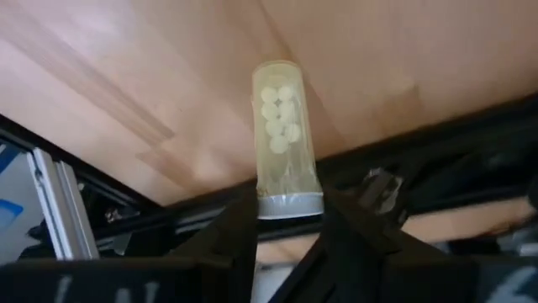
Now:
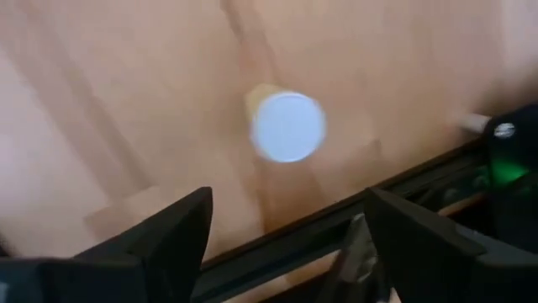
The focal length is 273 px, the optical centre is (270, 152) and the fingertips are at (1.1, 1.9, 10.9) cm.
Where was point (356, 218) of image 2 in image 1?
[371, 174]
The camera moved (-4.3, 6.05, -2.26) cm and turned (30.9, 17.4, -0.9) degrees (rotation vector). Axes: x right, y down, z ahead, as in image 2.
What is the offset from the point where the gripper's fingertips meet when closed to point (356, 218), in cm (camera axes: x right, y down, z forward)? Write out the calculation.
Same point in image 1: (371, 174)
Lens distortion: small
Corrected for the turn = (371, 174) rotated by (-30.9, -17.4, 0.9) degrees = (292, 341)
Disparity in y = 341 - 218 = 123 px
Pixels from centre = 341 - 152 = 189 px
Depth = (focal length * move down - pixels from centre * move ahead) / disparity = (273 * 6.05 - 189 * (-2.26)) / 123 = (1651.65 - (-427.14)) / 123 = 2078.79 / 123 = 16.9 cm
Right of the camera = (x - centre x) * depth / focal length = (356 - 270) * 16.9 / 273 = 5.3 cm
Down from the camera = (y - centre y) * depth / focal length = (218 - 152) * 16.9 / 273 = 4.1 cm
Offset = (right, down, depth) - fingertips = (5.3, 4.1, 16.9) - (1.1, 1.9, 10.9) = (4.2, 2.2, 6.0) cm
If I closed now, would that point be between the fingertips? no
